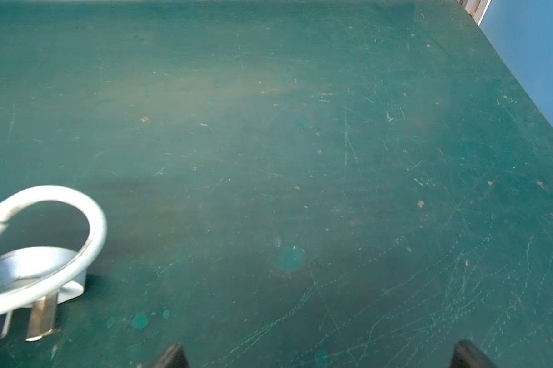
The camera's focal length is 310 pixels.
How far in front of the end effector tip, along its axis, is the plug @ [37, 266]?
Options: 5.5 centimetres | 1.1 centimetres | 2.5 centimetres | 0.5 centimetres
5.5 centimetres
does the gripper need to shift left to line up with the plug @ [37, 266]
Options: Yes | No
Yes
